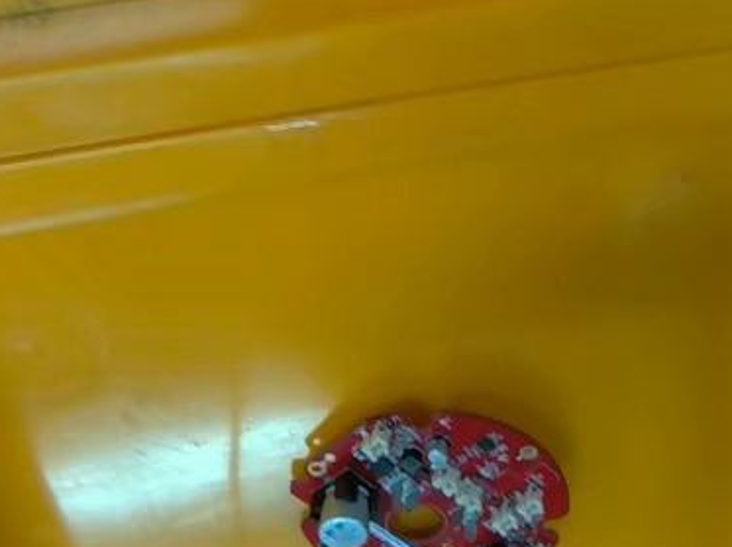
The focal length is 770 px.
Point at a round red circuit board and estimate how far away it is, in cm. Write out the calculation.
Position in the image: (470, 487)
Endpoints: (293, 482), (554, 519)
Span in the image = √((554 - 293)² + (519 - 482)²) = 264 px
True span ≈ 9.0 cm
Distance = focal length · true span / span in the image = 770 · 9.0 / 264 = 26.2 cm
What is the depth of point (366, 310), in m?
0.240
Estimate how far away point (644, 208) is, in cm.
23.8
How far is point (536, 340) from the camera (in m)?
0.252
